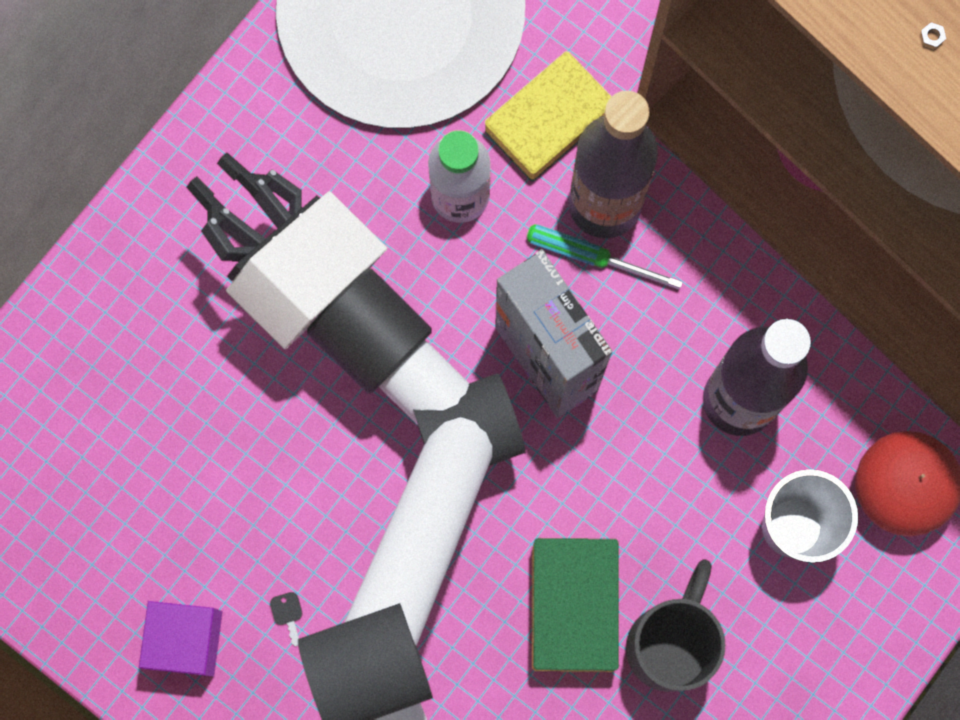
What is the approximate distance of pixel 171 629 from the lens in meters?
1.374

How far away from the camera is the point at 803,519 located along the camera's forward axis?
1.436m

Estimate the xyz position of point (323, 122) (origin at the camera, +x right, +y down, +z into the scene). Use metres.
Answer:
(-0.129, -0.195, 1.502)

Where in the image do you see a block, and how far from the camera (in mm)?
(180, 638), 1373 mm

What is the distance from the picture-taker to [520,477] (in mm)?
1446

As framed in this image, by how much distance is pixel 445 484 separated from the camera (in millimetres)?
1290

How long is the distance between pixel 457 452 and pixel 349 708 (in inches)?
9.49

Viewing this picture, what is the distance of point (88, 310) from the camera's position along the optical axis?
4.831 ft

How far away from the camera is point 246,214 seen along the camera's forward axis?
1.487 meters

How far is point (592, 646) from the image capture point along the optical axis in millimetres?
1381

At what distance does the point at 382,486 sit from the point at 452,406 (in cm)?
12.3

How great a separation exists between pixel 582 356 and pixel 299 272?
219mm

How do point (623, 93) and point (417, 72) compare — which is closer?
point (623, 93)

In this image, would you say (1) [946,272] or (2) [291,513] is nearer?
(1) [946,272]

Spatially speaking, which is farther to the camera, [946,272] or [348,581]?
[348,581]

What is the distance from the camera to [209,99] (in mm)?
1506

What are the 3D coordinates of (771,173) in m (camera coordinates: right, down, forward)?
(0.237, -0.152, 1.484)

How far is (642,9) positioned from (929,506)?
474 mm

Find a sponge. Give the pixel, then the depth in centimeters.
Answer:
(575, 604), 138.7 centimeters
